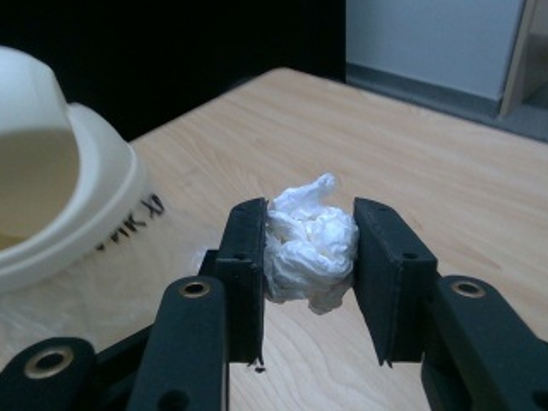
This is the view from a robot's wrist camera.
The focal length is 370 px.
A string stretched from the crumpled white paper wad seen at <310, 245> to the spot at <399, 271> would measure 27 mm.
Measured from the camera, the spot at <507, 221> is 334 mm away.
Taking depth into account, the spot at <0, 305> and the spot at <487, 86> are 1669 mm apart.
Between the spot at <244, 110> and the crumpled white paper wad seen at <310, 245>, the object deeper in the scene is the spot at <244, 110>.
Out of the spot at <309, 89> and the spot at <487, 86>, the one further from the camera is the spot at <487, 86>.
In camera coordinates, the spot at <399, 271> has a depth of 73 mm.
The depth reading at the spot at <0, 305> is 215 mm.
